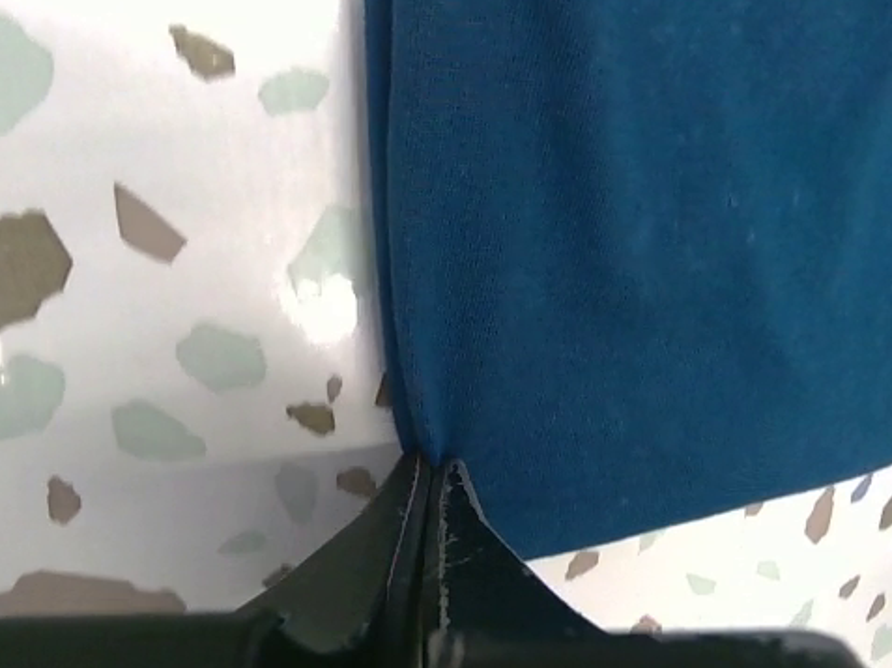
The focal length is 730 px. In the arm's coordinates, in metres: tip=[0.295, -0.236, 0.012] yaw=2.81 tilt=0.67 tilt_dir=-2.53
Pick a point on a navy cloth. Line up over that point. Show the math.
Navy cloth: at (715, 154)
Spot straight below the gripper: (426, 466)
Gap right in the image: about 0.067 m
Gap up in the image: about 0.062 m
Image right, in the arm's axes = (cos(yaw), sin(yaw)) = (cos(2.81), sin(2.81)) = (-0.946, 0.326)
Image up, in the arm's axes = (-sin(yaw), cos(yaw)) = (-0.326, -0.946)
Move = gap right * image right + gap up * image up = 0.067 * (-0.946, 0.326) + 0.062 * (-0.326, -0.946) = (-0.084, -0.037) m
New position = tip + move = (0.295, -0.236) + (-0.084, -0.037) = (0.211, -0.273) m
Length of the move = sqrt((-0.084)^2 + (-0.037)^2) = 0.092 m
Lined up before the move (within 0.02 m)? 0.092 >= 0.02, so no
